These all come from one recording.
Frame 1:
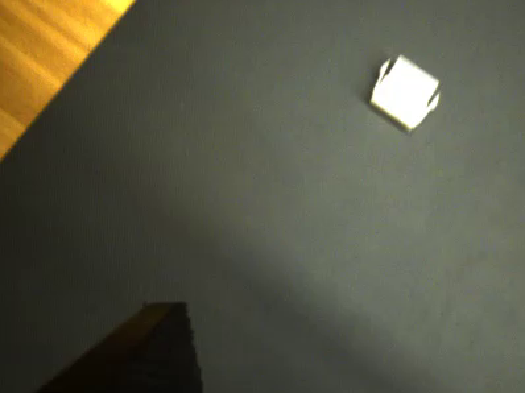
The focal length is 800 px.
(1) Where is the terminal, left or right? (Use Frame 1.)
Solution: right
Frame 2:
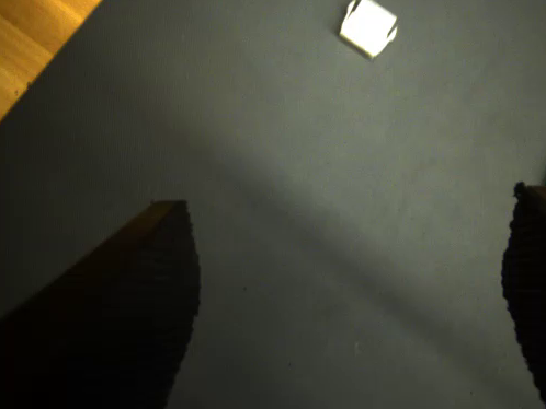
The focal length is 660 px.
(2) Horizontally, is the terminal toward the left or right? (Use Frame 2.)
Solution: right
